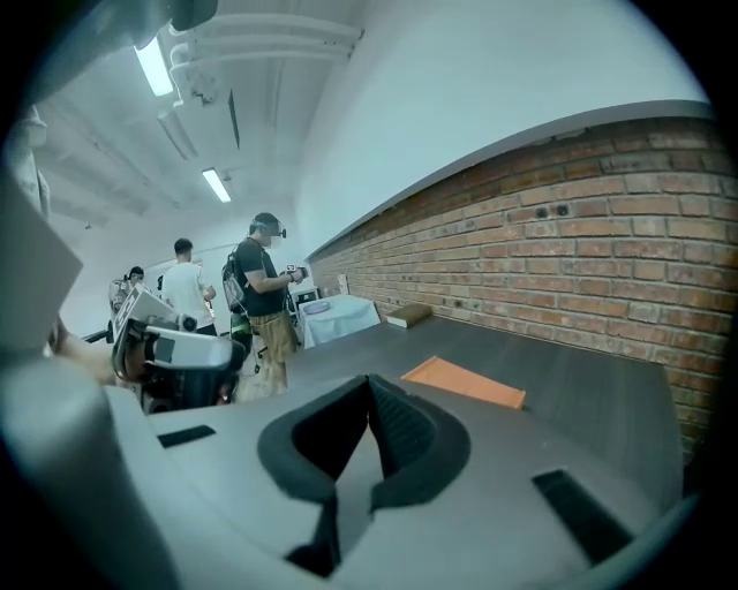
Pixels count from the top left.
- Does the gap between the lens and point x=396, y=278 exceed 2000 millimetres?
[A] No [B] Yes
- [A]
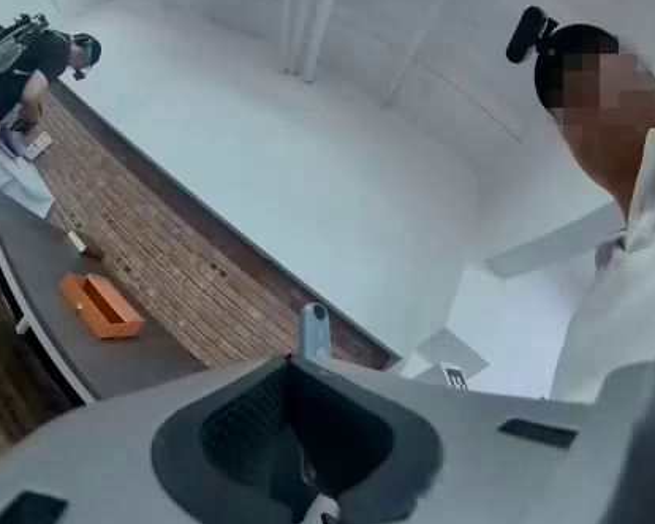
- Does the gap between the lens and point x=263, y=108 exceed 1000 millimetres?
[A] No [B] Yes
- [B]
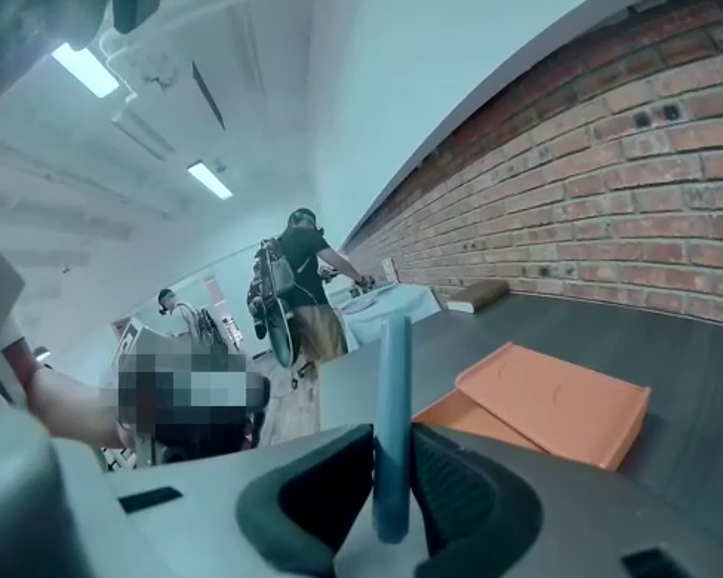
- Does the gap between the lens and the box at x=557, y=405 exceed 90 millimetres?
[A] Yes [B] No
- [A]
